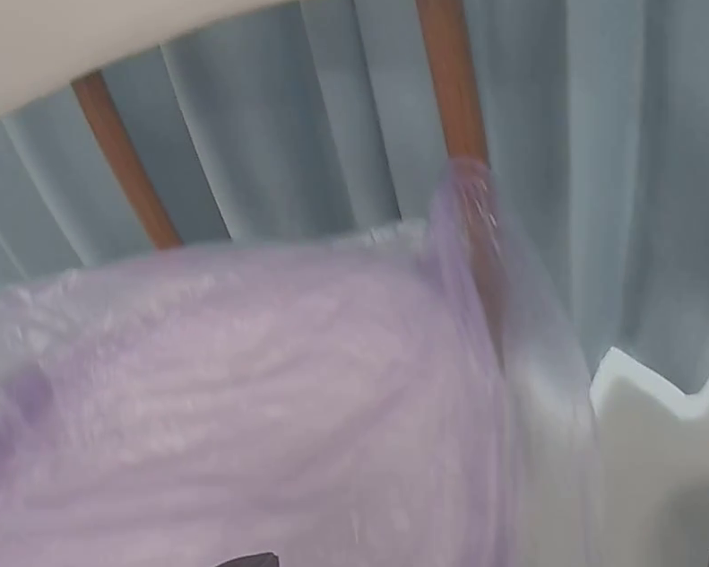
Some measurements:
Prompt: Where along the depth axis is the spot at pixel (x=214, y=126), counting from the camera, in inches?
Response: 20.5

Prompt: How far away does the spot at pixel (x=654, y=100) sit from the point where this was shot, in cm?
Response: 41.9

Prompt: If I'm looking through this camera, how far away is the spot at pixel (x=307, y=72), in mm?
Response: 477

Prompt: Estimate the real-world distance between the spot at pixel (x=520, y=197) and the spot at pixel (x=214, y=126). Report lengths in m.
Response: 0.362

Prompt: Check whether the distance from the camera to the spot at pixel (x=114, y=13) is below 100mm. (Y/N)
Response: N

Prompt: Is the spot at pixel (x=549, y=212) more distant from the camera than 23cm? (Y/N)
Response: Y

